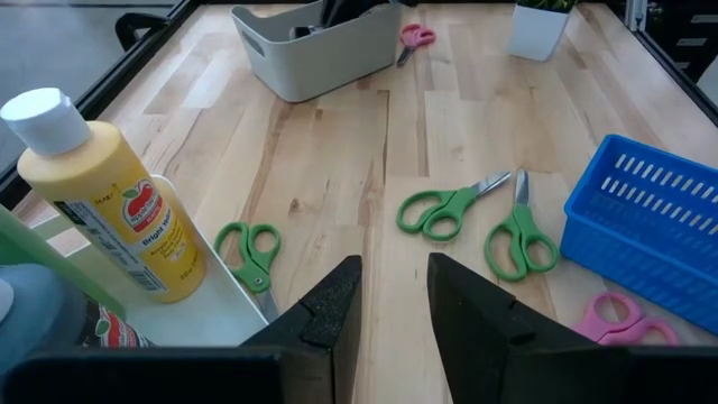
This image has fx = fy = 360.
**Question:** Which way, and how far, should the hand shift sideways to be centered on the blue basket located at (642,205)?
[A] left: 24 centimeters [B] right: 24 centimeters
**Answer:** B

**Question:** Euclidean distance, fingertips → the grey bin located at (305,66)?
[A] 76 centimeters [B] 36 centimeters
**Answer:** B

**Question:** Which sits nearest the claw tips: the pink scissors located at (622,332) or the yellow bottle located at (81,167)?
[A] the yellow bottle [B] the pink scissors
**Answer:** A

**Question:** How far is it, along the gripper's heading, from the fingertips to the blue basket?
[A] 20 centimeters [B] 10 centimeters [C] 3 centimeters [D] 5 centimeters
**Answer:** A

